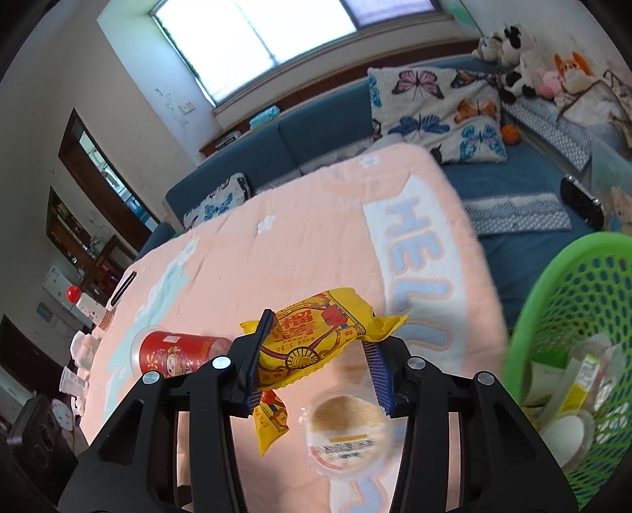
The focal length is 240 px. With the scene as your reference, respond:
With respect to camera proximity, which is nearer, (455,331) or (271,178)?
(455,331)

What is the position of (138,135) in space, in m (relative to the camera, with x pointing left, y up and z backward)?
(1.315, 0.873, -1.261)

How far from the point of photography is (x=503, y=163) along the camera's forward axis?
2.109 ft

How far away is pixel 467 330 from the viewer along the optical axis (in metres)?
0.16

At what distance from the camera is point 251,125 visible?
49.76 inches

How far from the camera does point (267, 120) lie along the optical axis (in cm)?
120.1

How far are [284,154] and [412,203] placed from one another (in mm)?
1033

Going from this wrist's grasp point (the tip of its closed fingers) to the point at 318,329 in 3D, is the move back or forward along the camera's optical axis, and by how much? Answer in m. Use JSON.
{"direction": "back", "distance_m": 0.028}

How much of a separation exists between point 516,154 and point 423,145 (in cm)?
38.9

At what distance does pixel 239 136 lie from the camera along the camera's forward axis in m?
1.36

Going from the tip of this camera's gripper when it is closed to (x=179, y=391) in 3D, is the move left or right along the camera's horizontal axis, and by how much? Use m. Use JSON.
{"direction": "left", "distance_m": 0.047}

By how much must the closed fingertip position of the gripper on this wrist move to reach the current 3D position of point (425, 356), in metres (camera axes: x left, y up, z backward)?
(-0.081, -0.042, -0.034)

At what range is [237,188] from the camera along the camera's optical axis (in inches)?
49.91

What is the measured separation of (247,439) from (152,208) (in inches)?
86.74

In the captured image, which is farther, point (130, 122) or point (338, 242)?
point (130, 122)

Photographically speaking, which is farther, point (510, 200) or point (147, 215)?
point (147, 215)

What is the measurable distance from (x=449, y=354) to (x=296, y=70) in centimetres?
189.3

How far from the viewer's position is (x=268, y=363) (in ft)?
0.28

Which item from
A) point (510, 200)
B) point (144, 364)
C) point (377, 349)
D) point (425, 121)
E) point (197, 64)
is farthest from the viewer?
point (197, 64)

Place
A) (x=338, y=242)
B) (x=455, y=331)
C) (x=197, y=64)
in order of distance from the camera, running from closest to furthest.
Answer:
(x=455, y=331)
(x=338, y=242)
(x=197, y=64)

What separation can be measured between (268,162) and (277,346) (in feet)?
4.15

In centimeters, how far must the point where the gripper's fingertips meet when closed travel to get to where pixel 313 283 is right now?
14.3

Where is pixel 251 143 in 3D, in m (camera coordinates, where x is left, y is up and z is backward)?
(0.355, 0.591, -1.165)

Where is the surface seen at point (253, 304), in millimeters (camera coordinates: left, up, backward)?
(81, -63, -294)

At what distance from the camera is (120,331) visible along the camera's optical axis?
473 mm

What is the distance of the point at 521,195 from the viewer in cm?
52.5

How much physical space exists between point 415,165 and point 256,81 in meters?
1.79
